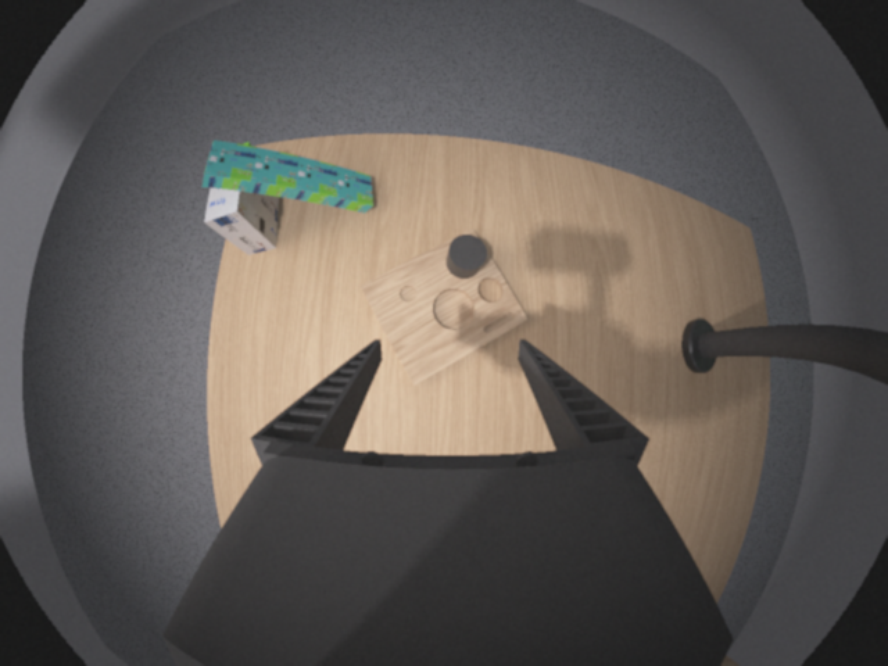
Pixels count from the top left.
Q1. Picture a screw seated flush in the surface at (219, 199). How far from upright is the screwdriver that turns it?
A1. 0 degrees

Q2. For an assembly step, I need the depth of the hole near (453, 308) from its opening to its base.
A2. 0.4 inches

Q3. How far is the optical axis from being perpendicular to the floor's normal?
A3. 82 degrees

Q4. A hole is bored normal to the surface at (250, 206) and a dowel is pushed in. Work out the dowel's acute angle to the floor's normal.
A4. 90 degrees

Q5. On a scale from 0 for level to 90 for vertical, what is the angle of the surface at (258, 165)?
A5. 41 degrees

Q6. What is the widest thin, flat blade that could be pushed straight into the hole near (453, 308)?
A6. 1.9 inches

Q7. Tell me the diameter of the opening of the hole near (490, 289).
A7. 1.2 inches

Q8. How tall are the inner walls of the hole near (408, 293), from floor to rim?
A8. 0.2 inches

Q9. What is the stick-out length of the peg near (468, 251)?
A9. 1.3 inches

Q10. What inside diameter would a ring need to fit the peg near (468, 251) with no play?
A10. 1.6 inches

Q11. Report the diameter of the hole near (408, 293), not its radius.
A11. 0.7 inches

